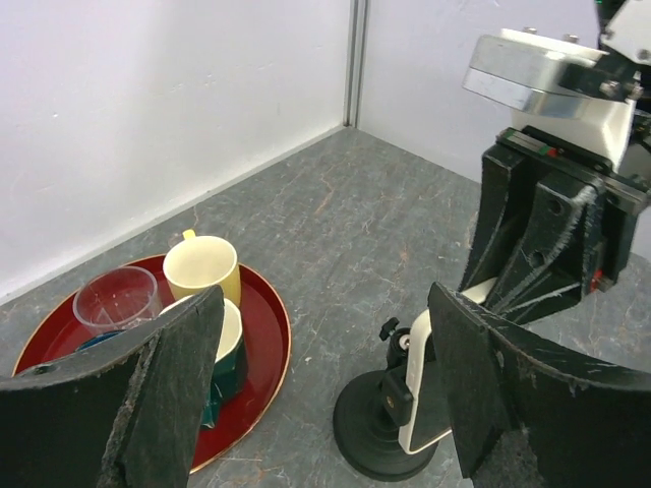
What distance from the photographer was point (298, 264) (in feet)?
1.94

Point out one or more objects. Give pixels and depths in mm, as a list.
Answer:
- stand [378,432]: 397 mm
- phone [425,378]: 241 mm

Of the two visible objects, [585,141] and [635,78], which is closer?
[635,78]

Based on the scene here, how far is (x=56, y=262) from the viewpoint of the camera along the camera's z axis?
0.57 m

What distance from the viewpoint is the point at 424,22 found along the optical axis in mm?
729

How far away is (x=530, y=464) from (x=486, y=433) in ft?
0.06

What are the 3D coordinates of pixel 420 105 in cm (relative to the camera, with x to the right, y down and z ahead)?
(18.3, -28.8, 81.6)

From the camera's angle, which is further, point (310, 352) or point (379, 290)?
point (379, 290)

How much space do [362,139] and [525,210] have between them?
27.03 inches

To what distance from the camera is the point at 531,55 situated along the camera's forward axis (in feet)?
0.50

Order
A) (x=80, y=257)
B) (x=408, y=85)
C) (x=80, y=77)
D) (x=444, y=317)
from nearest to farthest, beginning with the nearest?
(x=444, y=317) → (x=80, y=77) → (x=80, y=257) → (x=408, y=85)

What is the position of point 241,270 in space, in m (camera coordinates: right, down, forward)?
(-0.125, 0.036, 0.554)

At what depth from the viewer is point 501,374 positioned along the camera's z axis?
8.7 cm

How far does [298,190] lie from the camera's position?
0.73 m

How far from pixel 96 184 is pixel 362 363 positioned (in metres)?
0.45

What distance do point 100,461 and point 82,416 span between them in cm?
1.2

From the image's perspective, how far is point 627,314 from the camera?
54.8 centimetres

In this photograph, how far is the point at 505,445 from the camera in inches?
3.37
